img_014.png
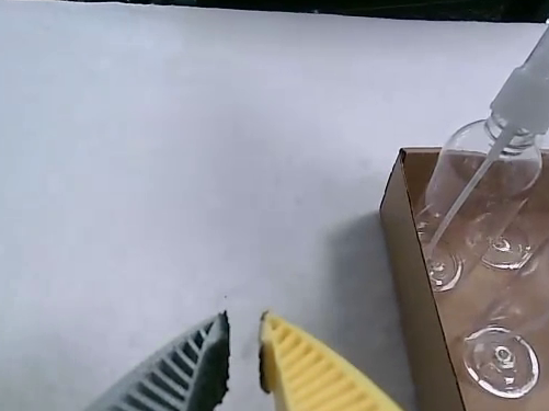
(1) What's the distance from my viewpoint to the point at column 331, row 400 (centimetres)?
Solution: 9.6
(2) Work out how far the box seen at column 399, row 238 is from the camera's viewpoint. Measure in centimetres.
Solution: 27.0
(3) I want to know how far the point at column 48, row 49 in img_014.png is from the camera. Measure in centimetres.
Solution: 39.1
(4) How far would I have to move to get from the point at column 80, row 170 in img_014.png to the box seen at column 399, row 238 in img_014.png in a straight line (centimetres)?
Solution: 20.3
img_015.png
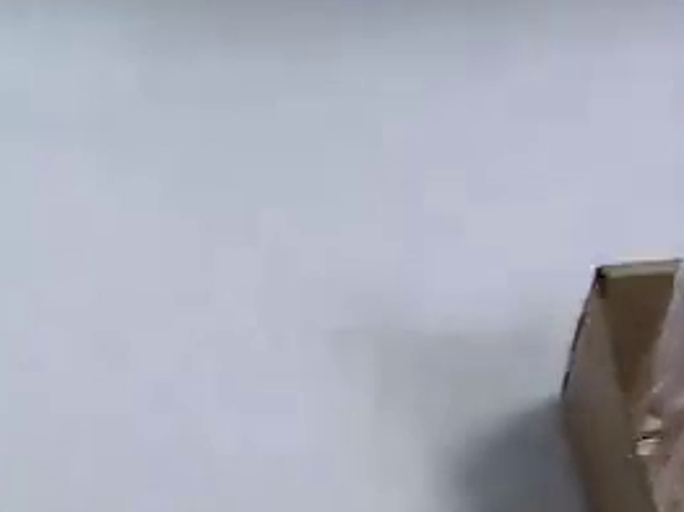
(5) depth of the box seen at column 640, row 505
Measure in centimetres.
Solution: 28.4
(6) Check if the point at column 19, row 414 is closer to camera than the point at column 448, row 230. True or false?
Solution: true
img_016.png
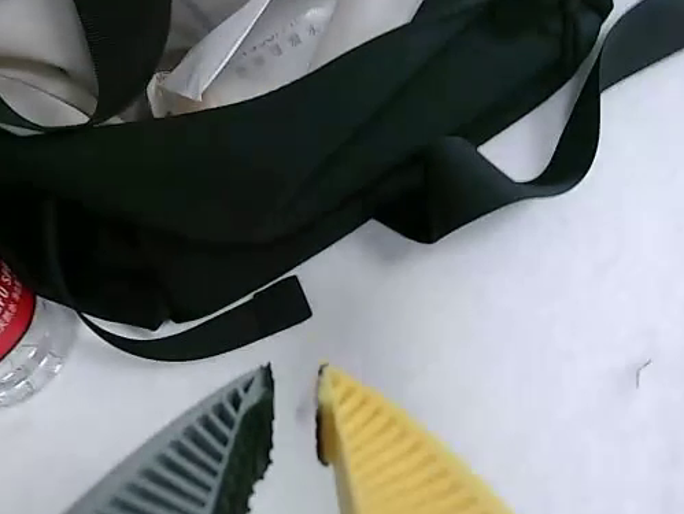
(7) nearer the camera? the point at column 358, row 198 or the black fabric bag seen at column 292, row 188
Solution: black fabric bag seen at column 292, row 188
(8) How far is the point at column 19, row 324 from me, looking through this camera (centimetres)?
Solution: 27.8
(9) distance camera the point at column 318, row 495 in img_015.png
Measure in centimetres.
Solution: 32.7
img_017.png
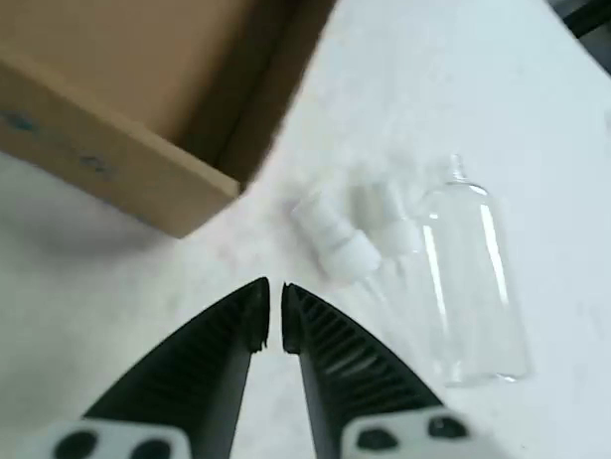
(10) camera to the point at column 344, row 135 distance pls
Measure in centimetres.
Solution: 24.4
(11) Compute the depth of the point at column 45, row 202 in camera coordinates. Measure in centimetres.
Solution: 17.3
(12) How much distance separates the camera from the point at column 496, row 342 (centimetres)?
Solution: 25.7
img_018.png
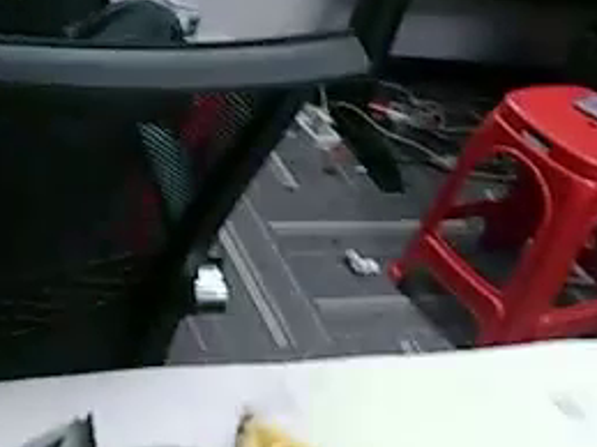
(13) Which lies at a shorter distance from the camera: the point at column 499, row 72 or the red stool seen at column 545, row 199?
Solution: red stool seen at column 545, row 199
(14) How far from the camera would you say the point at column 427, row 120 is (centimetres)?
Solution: 259.7
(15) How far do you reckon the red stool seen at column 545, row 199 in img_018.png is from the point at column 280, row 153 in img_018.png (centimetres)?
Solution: 66.0
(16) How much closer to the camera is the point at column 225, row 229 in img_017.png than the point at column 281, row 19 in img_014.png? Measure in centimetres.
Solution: 22.6
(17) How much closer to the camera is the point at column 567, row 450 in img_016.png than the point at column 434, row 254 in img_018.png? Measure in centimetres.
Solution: 179.2
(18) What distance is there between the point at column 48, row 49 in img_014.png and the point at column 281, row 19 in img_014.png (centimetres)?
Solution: 19.0
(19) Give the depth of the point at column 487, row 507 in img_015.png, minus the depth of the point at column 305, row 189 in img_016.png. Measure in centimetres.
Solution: 7.1
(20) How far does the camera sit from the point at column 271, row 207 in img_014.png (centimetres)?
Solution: 31.0
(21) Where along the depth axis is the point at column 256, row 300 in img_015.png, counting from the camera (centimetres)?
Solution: 37.3
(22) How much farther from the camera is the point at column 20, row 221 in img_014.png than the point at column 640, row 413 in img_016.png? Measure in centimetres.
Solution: 5.2
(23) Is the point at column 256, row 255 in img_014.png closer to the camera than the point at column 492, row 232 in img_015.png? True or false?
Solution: true
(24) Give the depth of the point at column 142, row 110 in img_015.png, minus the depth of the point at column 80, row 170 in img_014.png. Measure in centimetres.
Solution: 11.2
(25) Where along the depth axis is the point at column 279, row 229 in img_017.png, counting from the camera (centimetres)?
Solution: 21.7
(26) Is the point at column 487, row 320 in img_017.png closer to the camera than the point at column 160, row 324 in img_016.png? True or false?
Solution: true
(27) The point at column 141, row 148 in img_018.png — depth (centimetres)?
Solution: 75.0
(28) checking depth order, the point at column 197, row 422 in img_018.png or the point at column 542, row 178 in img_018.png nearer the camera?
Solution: point at column 197, row 422 in img_018.png
